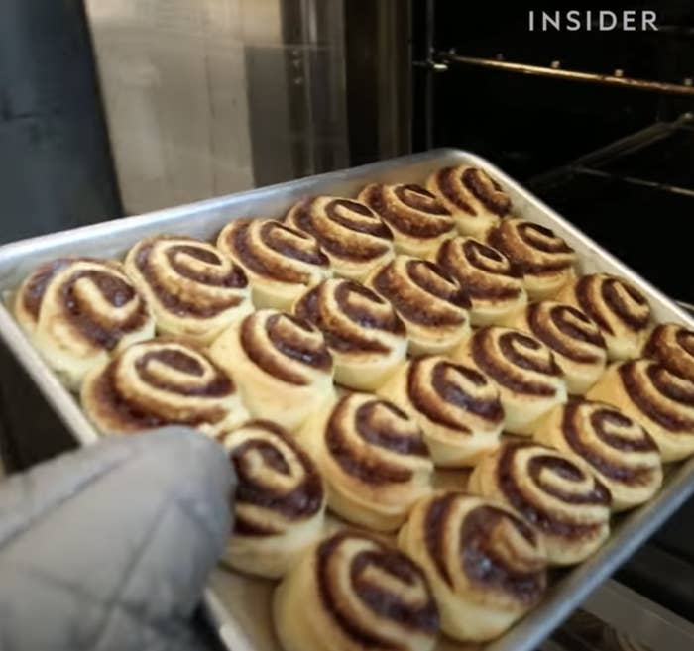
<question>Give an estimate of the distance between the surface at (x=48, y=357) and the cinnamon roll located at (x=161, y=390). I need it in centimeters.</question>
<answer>~7.1 centimetres</answer>
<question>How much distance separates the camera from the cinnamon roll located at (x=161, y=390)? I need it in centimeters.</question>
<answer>~62.2 centimetres</answer>
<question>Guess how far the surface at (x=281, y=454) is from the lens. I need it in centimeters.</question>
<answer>~61.2 centimetres</answer>
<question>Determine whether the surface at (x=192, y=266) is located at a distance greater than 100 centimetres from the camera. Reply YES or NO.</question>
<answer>NO</answer>
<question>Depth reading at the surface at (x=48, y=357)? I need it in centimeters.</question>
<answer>~64.8 centimetres</answer>
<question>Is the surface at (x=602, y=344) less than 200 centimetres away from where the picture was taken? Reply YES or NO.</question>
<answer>YES</answer>
